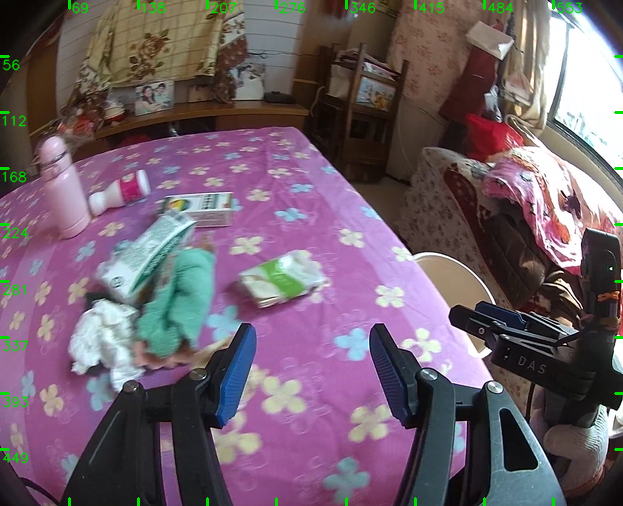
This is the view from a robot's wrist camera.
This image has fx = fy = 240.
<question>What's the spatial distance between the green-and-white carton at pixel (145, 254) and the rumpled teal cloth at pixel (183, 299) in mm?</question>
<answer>63 mm</answer>
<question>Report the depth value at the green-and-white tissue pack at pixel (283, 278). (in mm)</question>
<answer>241 mm</answer>
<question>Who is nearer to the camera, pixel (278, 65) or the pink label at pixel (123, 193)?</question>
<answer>the pink label at pixel (123, 193)</answer>
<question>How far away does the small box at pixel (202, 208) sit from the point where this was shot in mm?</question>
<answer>287 mm</answer>
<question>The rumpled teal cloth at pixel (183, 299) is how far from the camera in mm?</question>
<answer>185 mm</answer>
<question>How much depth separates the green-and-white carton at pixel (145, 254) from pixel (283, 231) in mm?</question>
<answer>132 mm</answer>
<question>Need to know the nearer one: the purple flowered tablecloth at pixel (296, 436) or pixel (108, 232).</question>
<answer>the purple flowered tablecloth at pixel (296, 436)</answer>
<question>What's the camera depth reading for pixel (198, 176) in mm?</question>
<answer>397 mm</answer>
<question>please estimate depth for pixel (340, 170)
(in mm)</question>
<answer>1378 mm</answer>
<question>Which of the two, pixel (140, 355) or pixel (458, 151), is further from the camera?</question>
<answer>pixel (458, 151)</answer>
